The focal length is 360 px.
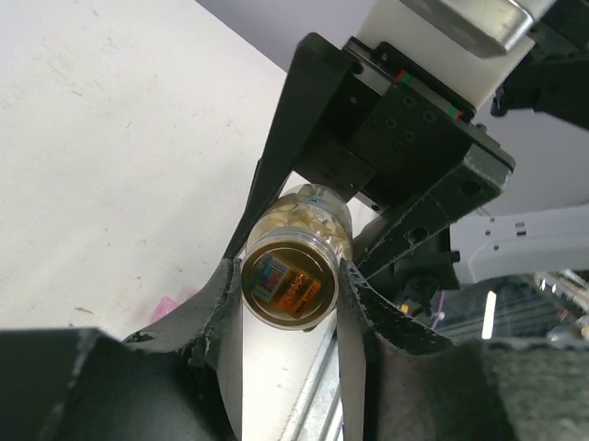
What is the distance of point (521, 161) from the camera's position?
0.602 metres

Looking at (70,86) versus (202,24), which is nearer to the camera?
(70,86)

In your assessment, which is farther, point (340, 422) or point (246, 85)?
point (246, 85)

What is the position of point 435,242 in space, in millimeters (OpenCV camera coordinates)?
(152, 19, 389)

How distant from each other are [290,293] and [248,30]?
61.4 cm

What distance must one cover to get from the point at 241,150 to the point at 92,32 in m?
0.250

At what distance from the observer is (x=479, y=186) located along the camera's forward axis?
0.141 meters

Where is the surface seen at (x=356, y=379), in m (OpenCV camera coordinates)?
(0.015, 0.038, 0.088)

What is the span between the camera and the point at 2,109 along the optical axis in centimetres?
38.2

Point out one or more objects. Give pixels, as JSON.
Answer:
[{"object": "pink pill-box strip", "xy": [170, 306]}]

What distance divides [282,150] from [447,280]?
0.292 m

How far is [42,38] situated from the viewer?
1.447 ft

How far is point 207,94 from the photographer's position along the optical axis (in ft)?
1.701

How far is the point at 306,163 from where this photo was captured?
0.212 metres

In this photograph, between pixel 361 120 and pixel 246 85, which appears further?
pixel 246 85

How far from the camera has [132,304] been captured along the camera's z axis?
1.174 feet

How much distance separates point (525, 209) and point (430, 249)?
395 mm

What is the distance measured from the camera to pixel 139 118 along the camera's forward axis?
0.451 meters
